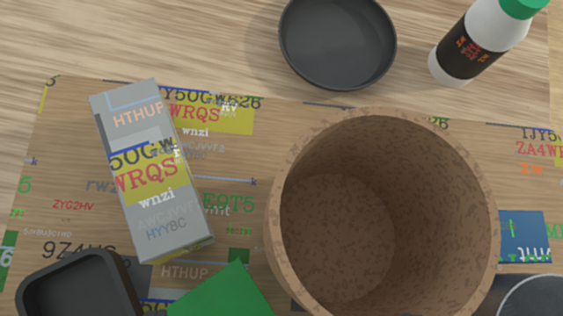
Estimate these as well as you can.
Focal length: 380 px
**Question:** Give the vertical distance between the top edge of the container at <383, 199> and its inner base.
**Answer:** about 4 inches

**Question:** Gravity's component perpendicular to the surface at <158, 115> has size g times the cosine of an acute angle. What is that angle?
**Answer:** about 0 degrees

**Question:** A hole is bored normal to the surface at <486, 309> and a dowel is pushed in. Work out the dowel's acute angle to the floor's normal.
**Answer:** about 90 degrees

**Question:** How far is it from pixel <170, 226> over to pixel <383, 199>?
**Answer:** about 6 inches

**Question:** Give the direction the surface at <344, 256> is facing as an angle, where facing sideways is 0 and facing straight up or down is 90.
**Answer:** about 90 degrees

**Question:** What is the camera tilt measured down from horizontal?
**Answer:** about 73 degrees

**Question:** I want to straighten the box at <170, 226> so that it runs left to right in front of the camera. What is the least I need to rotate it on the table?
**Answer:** about 67 degrees

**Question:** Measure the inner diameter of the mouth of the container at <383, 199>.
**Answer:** about 4 inches

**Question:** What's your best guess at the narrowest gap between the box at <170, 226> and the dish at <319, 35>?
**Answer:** about 4 inches

